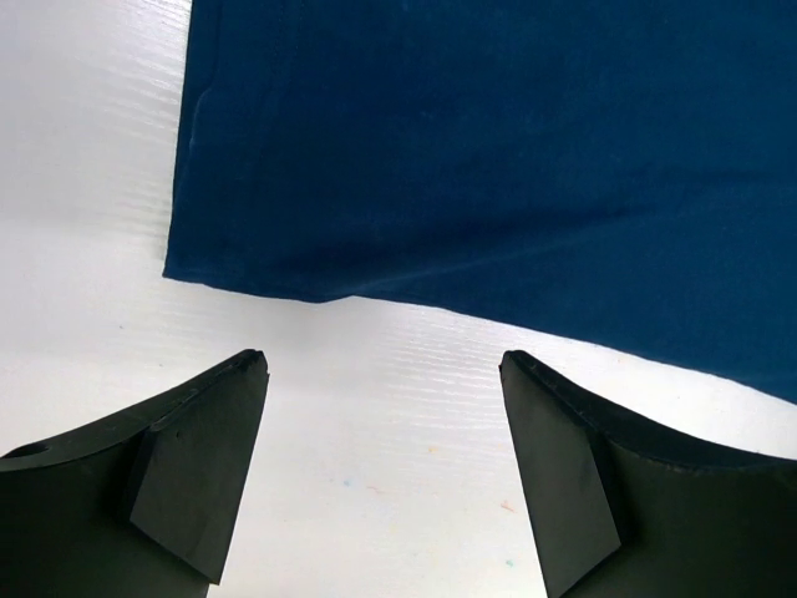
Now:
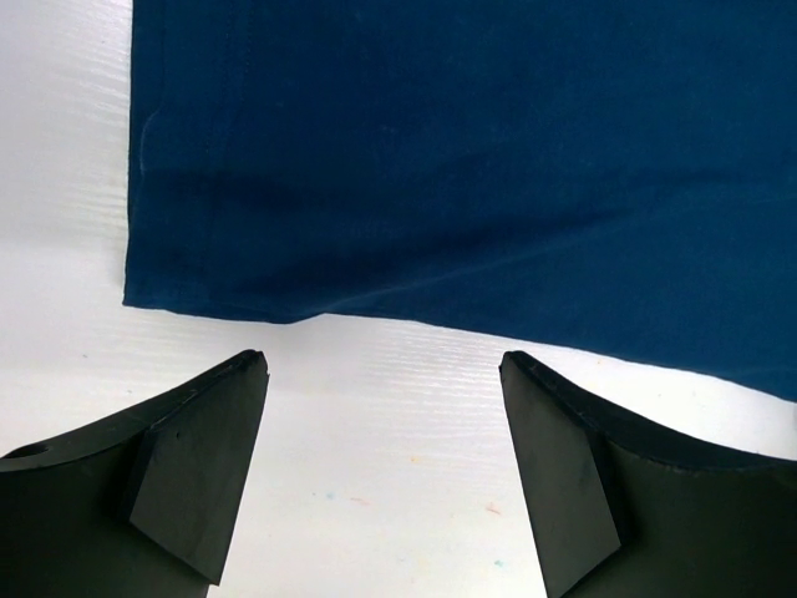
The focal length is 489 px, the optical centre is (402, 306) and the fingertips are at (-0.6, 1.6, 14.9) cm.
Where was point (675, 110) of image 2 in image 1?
[706, 109]
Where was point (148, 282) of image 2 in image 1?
[188, 255]
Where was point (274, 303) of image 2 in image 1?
[307, 282]
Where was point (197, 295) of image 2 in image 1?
[233, 271]
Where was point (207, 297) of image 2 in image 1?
[243, 272]
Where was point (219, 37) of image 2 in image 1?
[272, 21]
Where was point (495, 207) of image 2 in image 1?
[525, 197]
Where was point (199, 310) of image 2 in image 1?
[235, 286]
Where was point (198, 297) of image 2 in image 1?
[235, 272]
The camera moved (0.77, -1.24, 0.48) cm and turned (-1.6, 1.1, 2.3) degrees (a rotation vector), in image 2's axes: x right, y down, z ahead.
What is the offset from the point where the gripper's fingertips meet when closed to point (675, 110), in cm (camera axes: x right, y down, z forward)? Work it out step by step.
In image 1: (706, 109)
Lens distortion: small
Corrected for the turn = (706, 109) rotated by (1.6, -1.1, -2.3) degrees = (688, 83)
Parallax in y = 83 - 110 = -27 px
Pixels from centre = 83 - 306 = -223 px
Depth = (focal length · move down - pixels from centre · move ahead) / parallax = (489 · (-1.24) - (-223) · 0.48) / (-27) = (-606.36 - (-107.04)) / (-27) = -499.32 / (-27) = 18.5 cm
Right of the camera ≈ 10.5 cm
Down from the camera ≈ -7.5 cm
From the fingertips = (right, down, depth) - fingertips = (10.5, -7.5, 18.5) - (-0.6, 1.6, 14.9) = (11.1, -9.1, 3.6) cm
Would closing now pinch that exact spot? no
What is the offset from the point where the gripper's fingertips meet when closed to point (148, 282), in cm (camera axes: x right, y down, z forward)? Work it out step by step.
In image 1: (188, 255)
Lens distortion: small
Corrected for the turn = (188, 255) rotated by (1.6, -1.1, -2.3) degrees = (174, 250)
Parallax in y = 250 - 282 = -32 px
Pixels from centre = 250 - 306 = -56 px
Depth = (focal length · move down - pixels from centre · move ahead) / parallax = (489 · (-1.24) - (-56) · 0.48) / (-32) = (-606.36 - (-26.88)) / (-32) = -579.48 / (-32) = 18.1 cm
Right of the camera = (x - centre x) · depth / focal length = (148 - 402) · 18.1 / 489 = -9.4 cm
Down from the camera = (y - centre y) · depth / focal length = (282 - 306) · 18.1 / 489 = -0.9 cm
From the fingertips = (right, down, depth) - fingertips = (-9.4, -0.9, 18.1) - (-0.6, 1.6, 14.9) = (-8.8, -2.5, 3.2) cm
Would closing now pinch that exact spot? no
